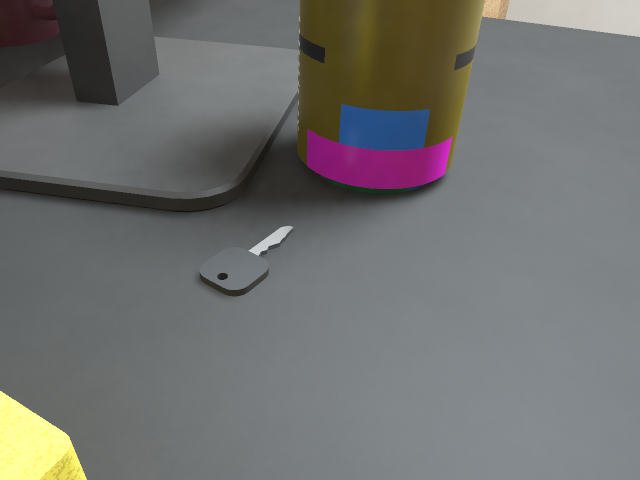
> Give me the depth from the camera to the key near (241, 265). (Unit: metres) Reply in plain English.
The key near (241, 265) is at a depth of 0.192 m.
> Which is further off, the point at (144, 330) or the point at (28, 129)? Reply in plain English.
Given the point at (144, 330) and the point at (28, 129), the farther one from the lens is the point at (28, 129).
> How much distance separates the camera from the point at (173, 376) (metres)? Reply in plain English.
From the lens, the point at (173, 376) is about 0.154 m away.
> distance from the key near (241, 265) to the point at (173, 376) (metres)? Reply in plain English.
The actual distance between the key near (241, 265) and the point at (173, 376) is close to 0.051 m.
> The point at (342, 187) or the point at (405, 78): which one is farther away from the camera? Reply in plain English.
When the point at (342, 187) and the point at (405, 78) are compared by camera distance, the farther is the point at (342, 187).
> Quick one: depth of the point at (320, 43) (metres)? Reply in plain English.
The point at (320, 43) lies at roughly 0.212 m from the camera.
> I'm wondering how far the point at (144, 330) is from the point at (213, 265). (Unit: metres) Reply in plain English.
distance from the point at (213, 265) to the point at (144, 330) is roughly 0.035 m
